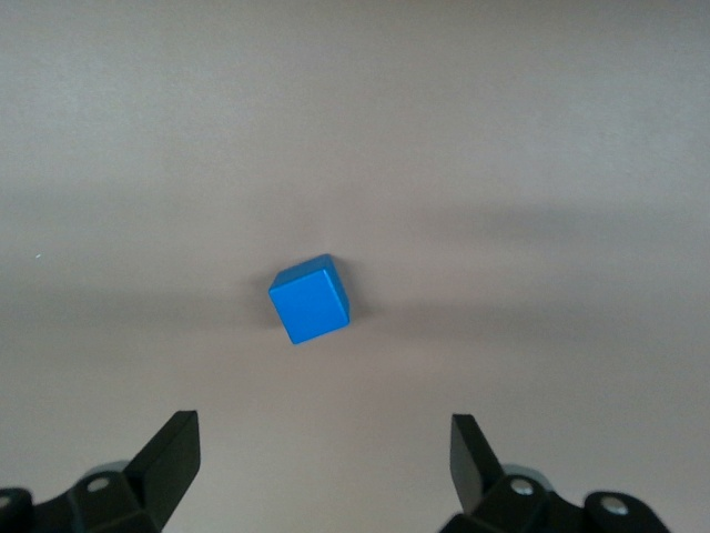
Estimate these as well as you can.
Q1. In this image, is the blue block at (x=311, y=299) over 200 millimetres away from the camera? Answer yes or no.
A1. Yes

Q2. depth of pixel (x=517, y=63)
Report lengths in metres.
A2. Roughly 0.333 metres

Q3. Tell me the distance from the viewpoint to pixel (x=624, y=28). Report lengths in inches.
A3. Roughly 12.9 inches

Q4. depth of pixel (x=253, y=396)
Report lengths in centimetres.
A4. Roughly 40.2 centimetres

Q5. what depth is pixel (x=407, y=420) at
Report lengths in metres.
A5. Roughly 0.412 metres

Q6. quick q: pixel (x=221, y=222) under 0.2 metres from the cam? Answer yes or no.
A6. No

